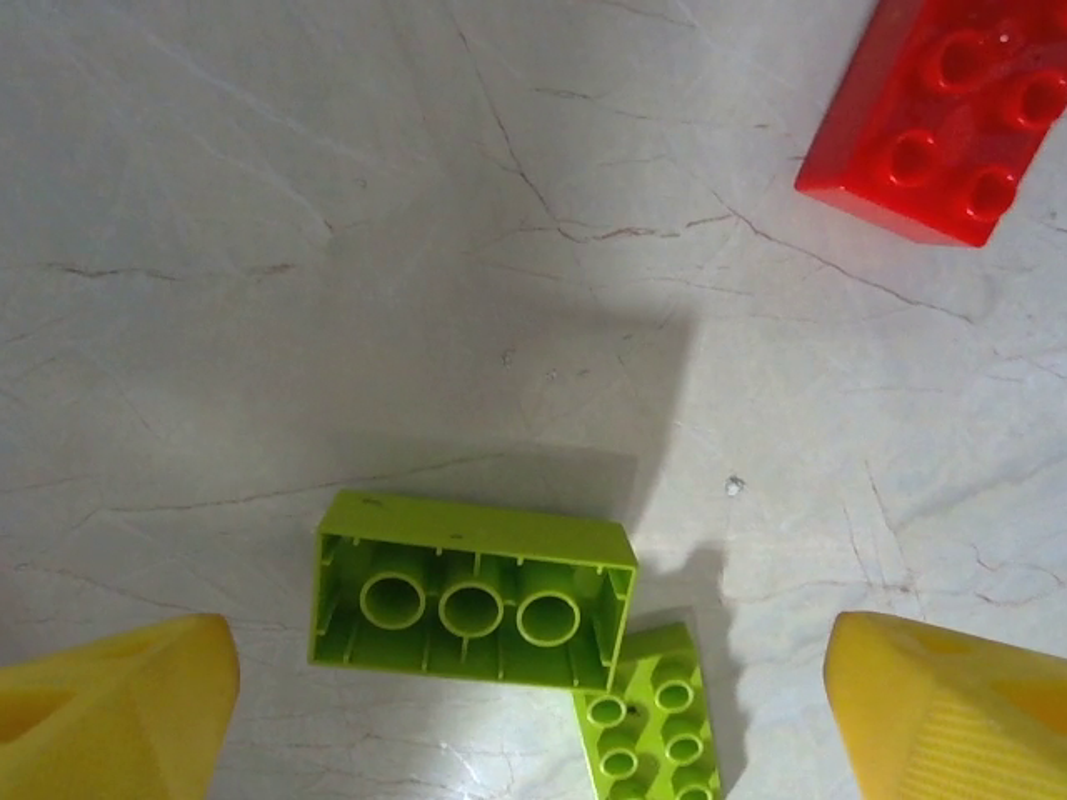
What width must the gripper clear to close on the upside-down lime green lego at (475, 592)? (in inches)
approx. 1.4 inches

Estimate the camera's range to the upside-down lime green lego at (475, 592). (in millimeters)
approx. 139 millimeters

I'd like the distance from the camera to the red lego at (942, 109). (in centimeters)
approx. 11.0 centimeters

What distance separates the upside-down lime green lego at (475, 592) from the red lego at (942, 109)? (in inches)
approx. 4.9 inches

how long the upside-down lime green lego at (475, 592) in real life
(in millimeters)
approx. 62 millimeters

